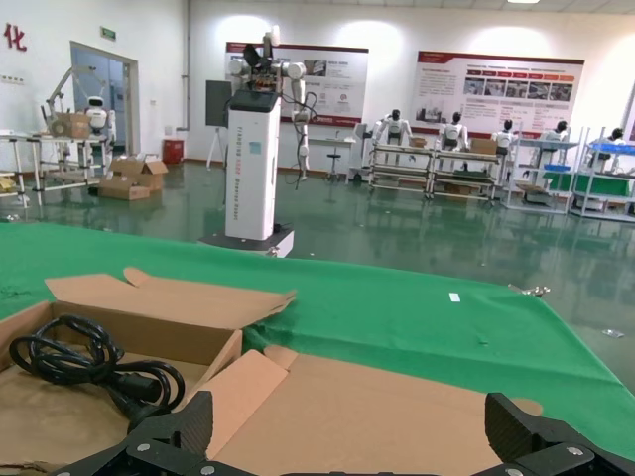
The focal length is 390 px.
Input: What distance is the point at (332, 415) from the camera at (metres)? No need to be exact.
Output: 0.37 m
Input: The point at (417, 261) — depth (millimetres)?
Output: 3372 mm
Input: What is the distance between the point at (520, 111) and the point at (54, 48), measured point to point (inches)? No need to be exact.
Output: 265 in
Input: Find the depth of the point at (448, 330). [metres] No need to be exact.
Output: 0.59 m
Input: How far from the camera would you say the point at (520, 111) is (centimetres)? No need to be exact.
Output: 621 cm
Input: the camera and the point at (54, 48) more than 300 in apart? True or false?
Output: false
